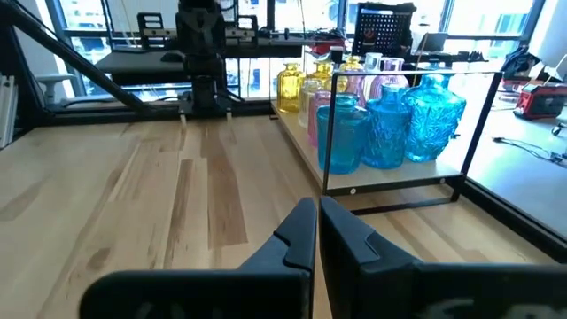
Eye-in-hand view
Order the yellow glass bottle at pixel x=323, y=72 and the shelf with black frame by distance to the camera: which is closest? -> The shelf with black frame
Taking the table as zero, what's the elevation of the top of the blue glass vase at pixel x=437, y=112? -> 16.1 centimetres
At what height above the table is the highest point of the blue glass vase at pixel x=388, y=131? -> 14.9 centimetres
